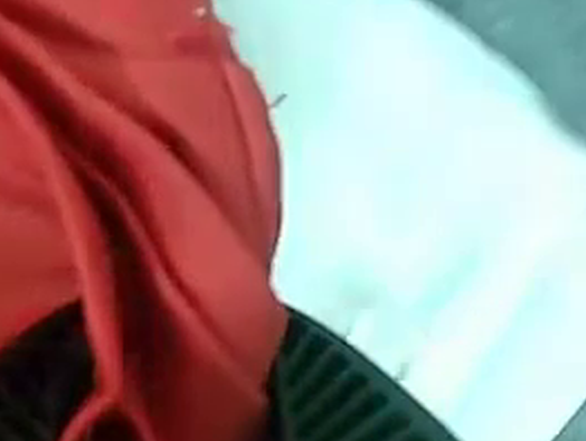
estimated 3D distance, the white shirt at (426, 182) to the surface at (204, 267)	7.7 cm.
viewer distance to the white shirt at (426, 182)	19.5 cm.
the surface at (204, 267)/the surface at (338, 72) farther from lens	The surface at (338, 72).
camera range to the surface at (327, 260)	19.6 cm.
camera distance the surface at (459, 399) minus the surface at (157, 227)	6.1 cm.
